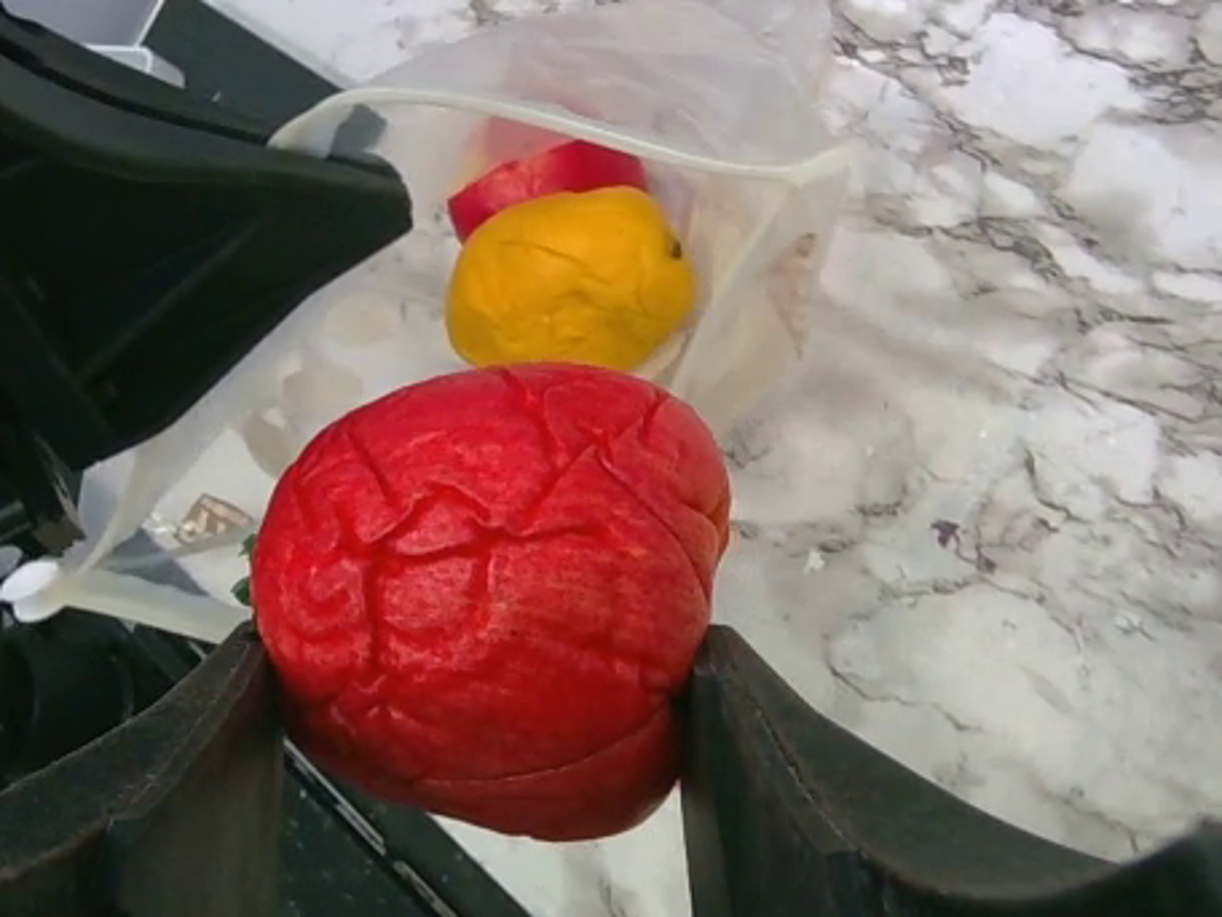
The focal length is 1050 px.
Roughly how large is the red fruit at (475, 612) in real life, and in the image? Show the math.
Physical size: about 5.7 cm
Edges: (434, 812), (527, 366)
Size in the image = sqrt((527 - 434)^2 + (812 - 366)^2) = 456 px
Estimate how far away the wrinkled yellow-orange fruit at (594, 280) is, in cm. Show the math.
Physical size: about 7.8 cm
Edges: (454, 280), (692, 280)
Size in the image = 692 - 454 = 238 px
Distance = focal length * physical size / size in the image = 1050 * 7.8 / 238 = 34.4 cm
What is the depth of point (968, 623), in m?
0.352
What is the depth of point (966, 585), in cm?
35.4
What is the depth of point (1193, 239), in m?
0.338
